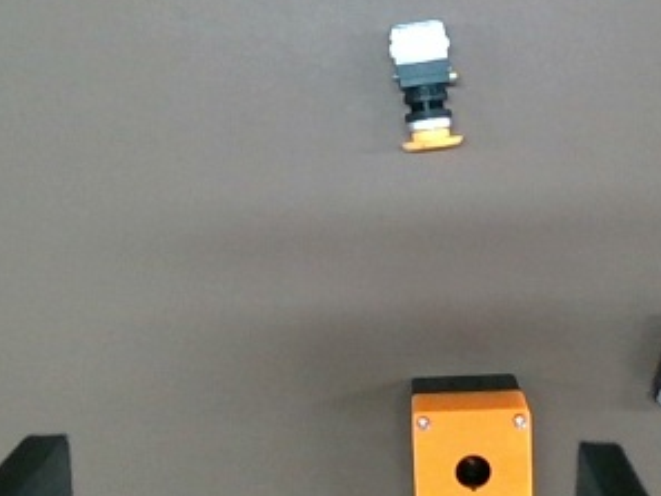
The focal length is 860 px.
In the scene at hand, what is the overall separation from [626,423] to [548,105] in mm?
224

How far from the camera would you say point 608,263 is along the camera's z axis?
0.568m

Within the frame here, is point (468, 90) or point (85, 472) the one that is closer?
point (468, 90)

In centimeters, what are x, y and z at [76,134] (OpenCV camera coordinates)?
(-16.8, -7.6, 57.9)

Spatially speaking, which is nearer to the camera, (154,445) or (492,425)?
(492,425)

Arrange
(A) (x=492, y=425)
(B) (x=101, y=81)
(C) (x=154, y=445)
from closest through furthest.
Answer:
1. (A) (x=492, y=425)
2. (B) (x=101, y=81)
3. (C) (x=154, y=445)

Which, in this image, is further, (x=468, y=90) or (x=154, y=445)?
(x=154, y=445)

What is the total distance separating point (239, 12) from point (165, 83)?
2.66 inches

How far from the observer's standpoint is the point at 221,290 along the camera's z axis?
0.593 meters

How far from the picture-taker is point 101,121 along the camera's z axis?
0.576 metres

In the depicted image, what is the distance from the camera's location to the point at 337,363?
0.597m

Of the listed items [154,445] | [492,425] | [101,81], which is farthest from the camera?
[154,445]

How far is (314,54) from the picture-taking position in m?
0.555

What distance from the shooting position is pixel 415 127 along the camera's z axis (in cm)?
53.3

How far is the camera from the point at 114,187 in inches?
23.00

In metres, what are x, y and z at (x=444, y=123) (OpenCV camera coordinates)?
(0.071, -0.078, 0.531)

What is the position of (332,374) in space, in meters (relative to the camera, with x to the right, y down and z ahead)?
(0.002, 0.084, 0.599)

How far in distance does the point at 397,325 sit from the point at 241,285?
0.108 m

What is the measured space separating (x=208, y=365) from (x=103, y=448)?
9.5 centimetres

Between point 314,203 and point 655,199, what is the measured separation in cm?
22.6

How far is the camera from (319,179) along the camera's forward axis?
572 millimetres

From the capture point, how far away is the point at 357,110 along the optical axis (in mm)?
561

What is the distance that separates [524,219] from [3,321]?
35.9 cm
